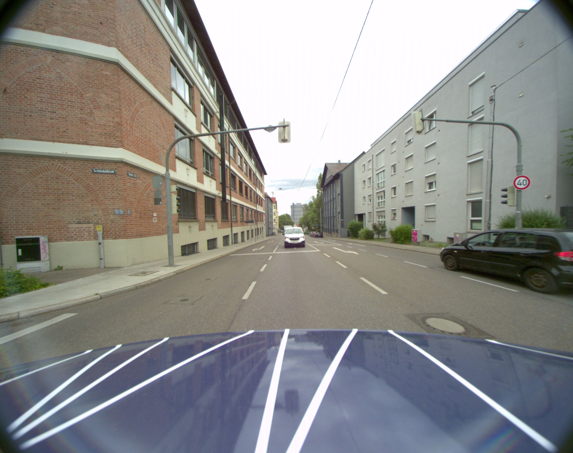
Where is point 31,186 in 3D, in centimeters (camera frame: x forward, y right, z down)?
(683, -871, -143)

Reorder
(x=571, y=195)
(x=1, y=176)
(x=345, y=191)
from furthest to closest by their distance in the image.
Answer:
(x=345, y=191) → (x=571, y=195) → (x=1, y=176)

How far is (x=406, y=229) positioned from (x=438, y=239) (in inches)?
105

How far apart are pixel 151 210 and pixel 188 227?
3.48 metres

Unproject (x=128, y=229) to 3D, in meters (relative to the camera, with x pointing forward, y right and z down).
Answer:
(8.05, -6.37, 0.04)

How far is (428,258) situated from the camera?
11.0 metres

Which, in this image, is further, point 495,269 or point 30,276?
point 30,276

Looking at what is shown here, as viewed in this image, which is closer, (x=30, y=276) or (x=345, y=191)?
(x=30, y=276)

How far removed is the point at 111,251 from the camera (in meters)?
7.68

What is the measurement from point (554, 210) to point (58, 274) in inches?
846

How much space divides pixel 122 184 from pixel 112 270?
10.9ft

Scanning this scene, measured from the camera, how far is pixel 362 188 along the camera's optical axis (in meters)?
35.3

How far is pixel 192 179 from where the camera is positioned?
13558 mm

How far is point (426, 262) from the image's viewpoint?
9.74m

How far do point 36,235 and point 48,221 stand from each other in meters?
0.58

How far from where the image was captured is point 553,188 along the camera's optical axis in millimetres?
9895

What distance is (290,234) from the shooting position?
19.9 meters

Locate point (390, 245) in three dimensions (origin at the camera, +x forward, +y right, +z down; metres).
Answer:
(18.43, 9.45, 1.55)

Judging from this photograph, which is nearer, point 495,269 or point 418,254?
point 495,269

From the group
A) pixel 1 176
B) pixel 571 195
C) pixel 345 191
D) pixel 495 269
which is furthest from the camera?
pixel 345 191

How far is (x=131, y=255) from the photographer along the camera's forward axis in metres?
8.15

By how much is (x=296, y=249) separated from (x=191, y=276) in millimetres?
10152

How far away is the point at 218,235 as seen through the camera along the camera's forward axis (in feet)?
60.4
